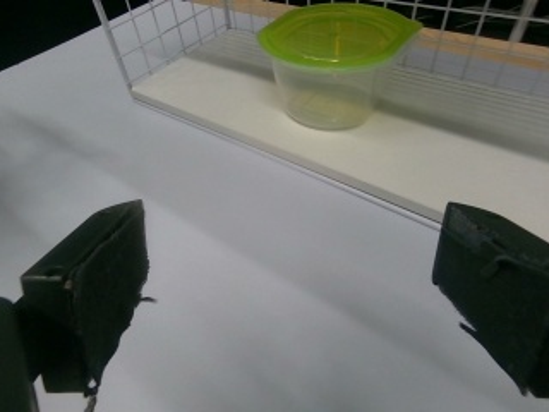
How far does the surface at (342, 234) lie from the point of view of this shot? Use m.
About 0.240 m.
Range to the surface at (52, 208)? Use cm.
Its depth is about 27.2 cm.
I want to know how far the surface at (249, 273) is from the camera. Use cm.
Somewhere near 22.4 cm.
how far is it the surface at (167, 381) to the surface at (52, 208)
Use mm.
169 mm
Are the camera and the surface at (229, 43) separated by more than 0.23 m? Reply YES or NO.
YES.
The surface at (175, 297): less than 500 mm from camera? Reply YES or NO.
YES.
